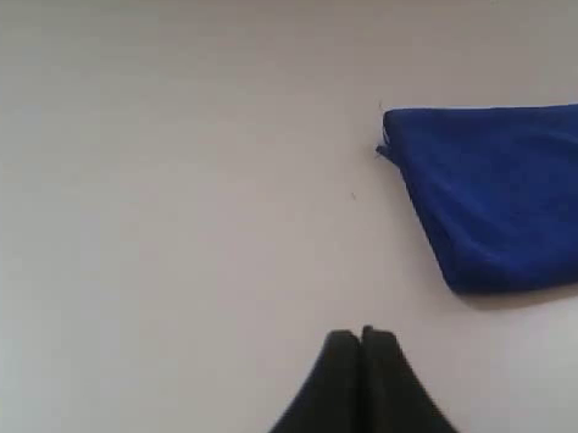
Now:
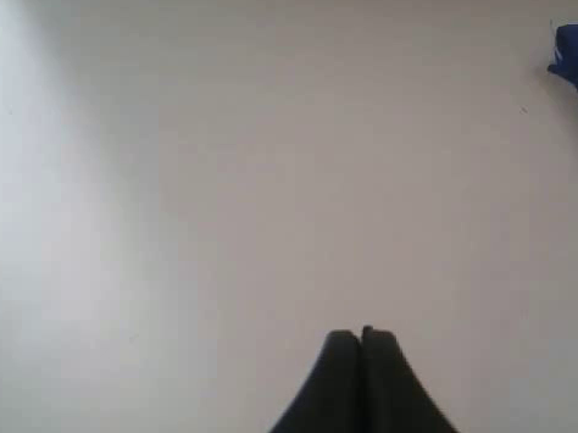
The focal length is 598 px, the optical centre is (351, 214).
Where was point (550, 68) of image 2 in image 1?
[379, 150]
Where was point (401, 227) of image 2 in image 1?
[230, 335]
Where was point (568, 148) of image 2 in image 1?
[391, 238]
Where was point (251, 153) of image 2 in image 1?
[71, 249]
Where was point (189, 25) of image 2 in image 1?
[4, 82]
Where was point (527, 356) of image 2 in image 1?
out of view
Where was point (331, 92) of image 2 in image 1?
[163, 172]
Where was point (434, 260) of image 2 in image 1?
[261, 372]
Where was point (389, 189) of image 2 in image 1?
[220, 290]
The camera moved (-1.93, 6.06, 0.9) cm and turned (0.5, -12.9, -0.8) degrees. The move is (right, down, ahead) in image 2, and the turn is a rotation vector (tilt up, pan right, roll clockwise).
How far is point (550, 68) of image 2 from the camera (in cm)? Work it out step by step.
Match in image 1: (379, 150)
Lens distortion: small
With the camera's turn undone = (379, 150) rotated by (-0.5, 12.9, 0.8) degrees = (519, 154)
Shift in y = 154 − 68 = 86 px
Pixels from centre = 154 − 214 = -60 px
Depth = (focal length × move down − pixels from centre × move ahead) ÷ shift = (598 × 6.06 − (-60) × 0.9) ÷ 86 = (3623.88 − (-54)) ÷ 86 = 3677.88 ÷ 86 = 42.8 cm
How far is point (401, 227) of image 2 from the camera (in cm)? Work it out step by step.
Match in image 1: (230, 335)
Lens distortion: small
With the camera's turn undone = (230, 335) rotated by (-0.5, 12.9, 0.8) degrees = (364, 337)
Shift in y = 337 − 227 = 110 px
Pixels from centre = 337 − 214 = 123 px
Depth = (focal length × move down − pixels from centre × move ahead) ÷ shift = (598 × 6.06 − 123 × 0.9) ÷ 110 = (3623.88 − 110.7) ÷ 110 = 3513.18 ÷ 110 = 31.9 cm
